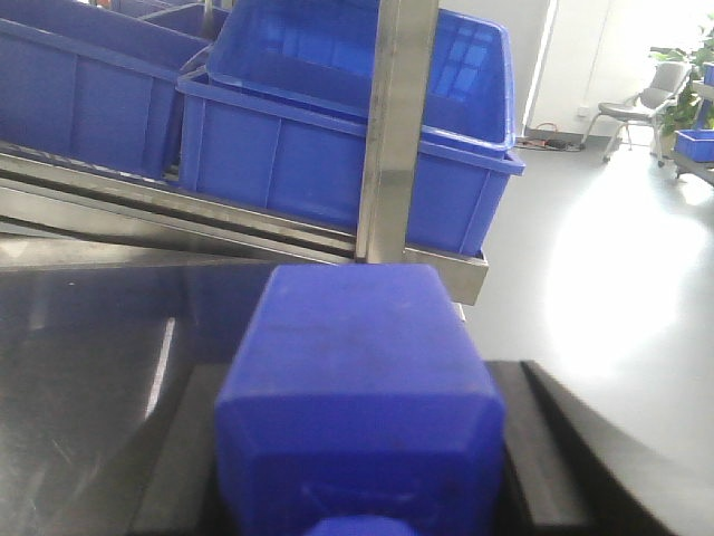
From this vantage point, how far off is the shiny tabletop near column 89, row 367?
48.6 centimeters

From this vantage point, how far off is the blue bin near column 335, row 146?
73.6 centimeters

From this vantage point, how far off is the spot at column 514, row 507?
7.6 centimeters

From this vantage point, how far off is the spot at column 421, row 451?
7.3 centimeters

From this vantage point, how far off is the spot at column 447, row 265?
76.8 centimeters

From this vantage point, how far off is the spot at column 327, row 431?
7.3 centimeters

